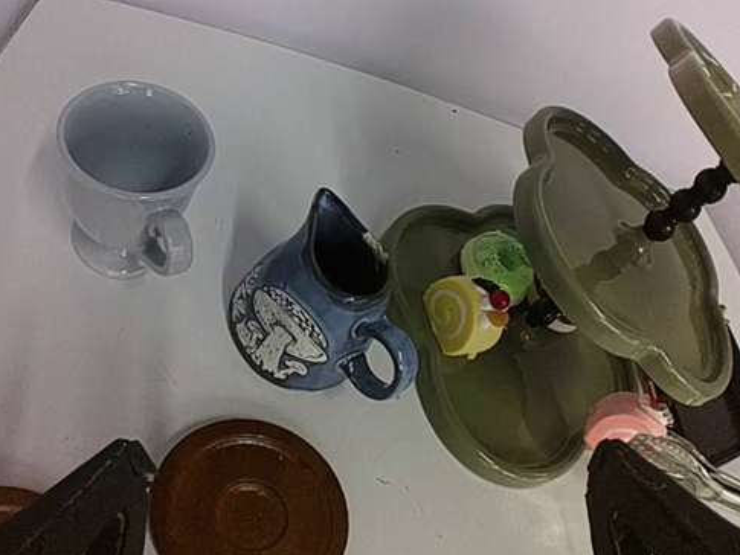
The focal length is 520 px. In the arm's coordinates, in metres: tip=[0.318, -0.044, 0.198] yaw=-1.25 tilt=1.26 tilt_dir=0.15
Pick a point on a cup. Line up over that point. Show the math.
Cup: at (136, 148)
Spot straight below the gripper: (199, 549)
Offset right in the image ≈ -0.091 m
Offset up in the image ≈ 0.203 m
Image right, in the arm's axes = (cos(yaw), sin(yaw)) = (cos(-1.25), sin(-1.25)) = (0.315, -0.949)
Image up, in the arm's axes = (-sin(yaw), cos(yaw)) = (0.949, 0.315)
Move = offset right · image right + offset up · image up = -0.091 · (0.315, -0.949) + 0.203 · (0.949, 0.315) = (0.164, 0.150) m
New position = tip + move = (0.318, -0.044) + (0.164, 0.150) = (0.482, 0.106) m
Distance to move = √(0.164² + 0.150²) = 0.222 m
Lined up before moving (within 0.02 m)? 0.222 ≥ 0.02, so no
